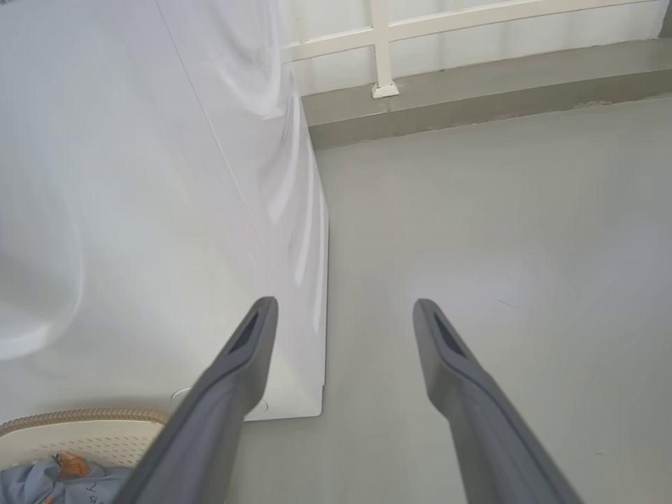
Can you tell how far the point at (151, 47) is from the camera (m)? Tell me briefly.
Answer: Depth: 0.15 meters.
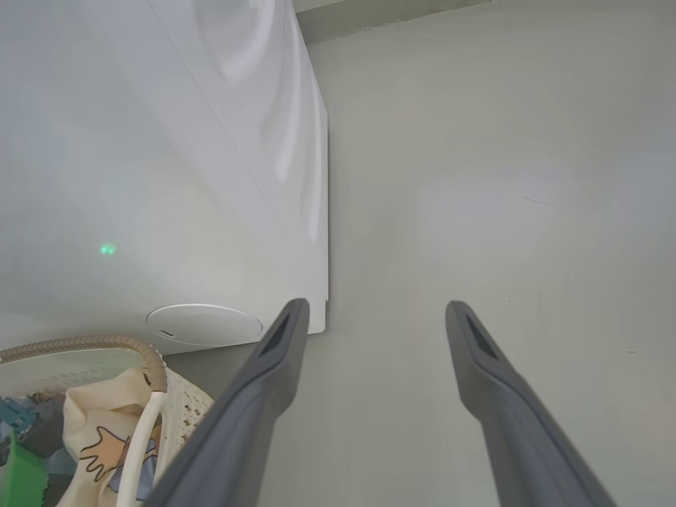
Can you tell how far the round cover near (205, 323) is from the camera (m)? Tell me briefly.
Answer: Depth: 0.35 meters.
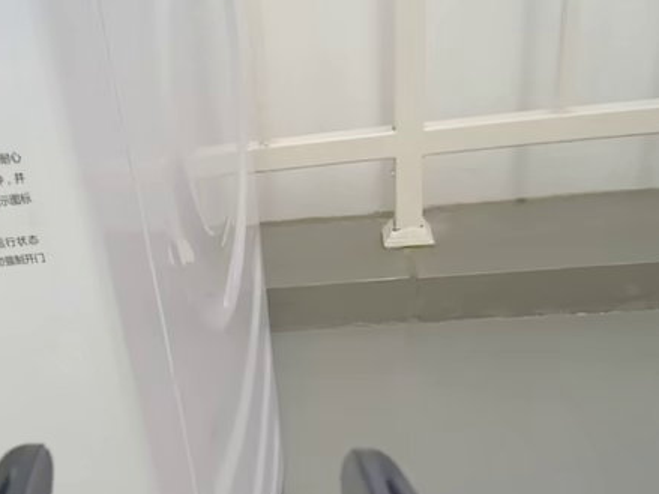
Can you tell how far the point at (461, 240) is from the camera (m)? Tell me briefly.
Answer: Depth: 1.07 meters.
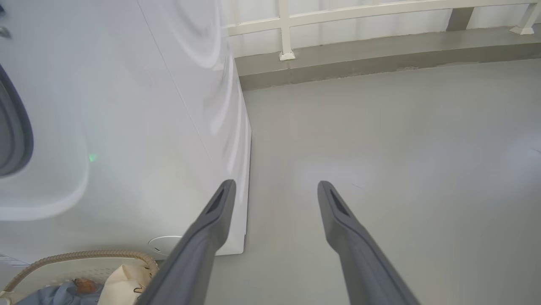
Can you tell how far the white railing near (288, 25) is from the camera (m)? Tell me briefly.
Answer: Depth: 0.80 meters.
